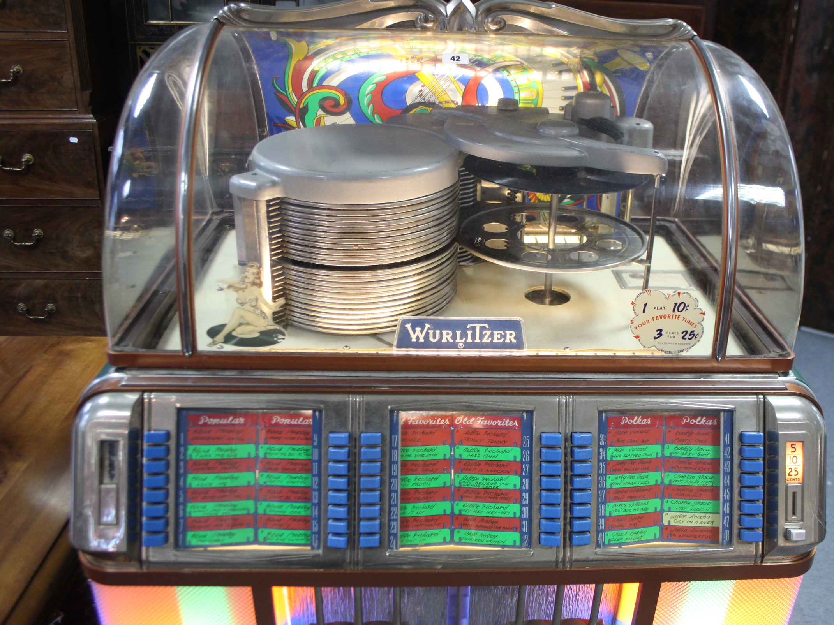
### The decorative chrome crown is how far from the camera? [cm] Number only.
128.3

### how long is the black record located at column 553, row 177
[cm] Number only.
22.4

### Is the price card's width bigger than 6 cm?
yes

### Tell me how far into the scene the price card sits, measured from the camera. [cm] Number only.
110.6

